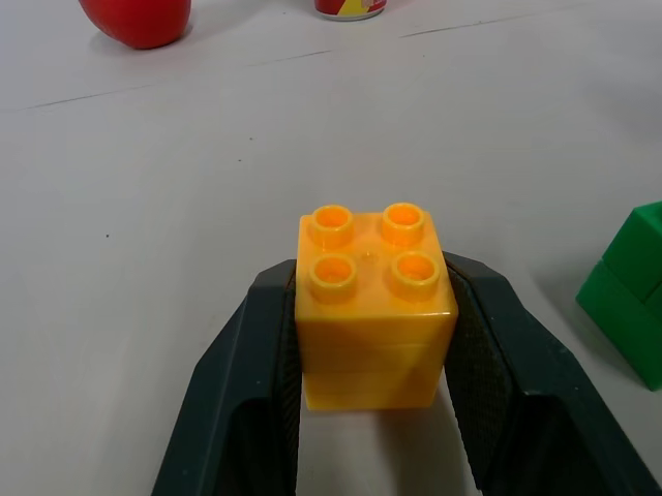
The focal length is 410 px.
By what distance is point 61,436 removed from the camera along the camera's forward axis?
0.10 metres

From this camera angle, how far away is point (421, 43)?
0.26 meters

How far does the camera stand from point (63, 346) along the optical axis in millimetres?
123

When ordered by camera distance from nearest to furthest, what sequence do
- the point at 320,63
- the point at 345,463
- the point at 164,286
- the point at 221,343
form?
the point at 221,343 < the point at 345,463 < the point at 164,286 < the point at 320,63

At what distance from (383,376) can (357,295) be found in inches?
0.89

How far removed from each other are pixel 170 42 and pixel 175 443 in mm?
296

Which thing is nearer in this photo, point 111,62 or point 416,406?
point 416,406

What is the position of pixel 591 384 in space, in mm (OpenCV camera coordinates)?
(38, 20, 60)

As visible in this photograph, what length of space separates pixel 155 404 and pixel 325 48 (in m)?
0.24

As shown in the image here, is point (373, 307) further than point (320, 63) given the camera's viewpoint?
No

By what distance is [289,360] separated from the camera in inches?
2.71

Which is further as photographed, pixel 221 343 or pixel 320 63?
pixel 320 63

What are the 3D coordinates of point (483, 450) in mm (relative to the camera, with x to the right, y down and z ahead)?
(25, 34, 68)

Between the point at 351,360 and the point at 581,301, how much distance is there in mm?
78

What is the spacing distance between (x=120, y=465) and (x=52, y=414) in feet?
0.09

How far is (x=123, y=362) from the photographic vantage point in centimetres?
11.8

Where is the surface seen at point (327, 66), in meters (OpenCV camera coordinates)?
(-0.002, -0.111, 0.245)

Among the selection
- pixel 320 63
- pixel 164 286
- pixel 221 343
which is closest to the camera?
pixel 221 343

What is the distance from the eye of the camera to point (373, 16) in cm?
29.1

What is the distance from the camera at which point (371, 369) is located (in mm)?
88

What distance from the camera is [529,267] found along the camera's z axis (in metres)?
0.13

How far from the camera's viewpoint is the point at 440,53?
0.25 meters

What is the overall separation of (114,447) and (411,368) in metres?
0.08
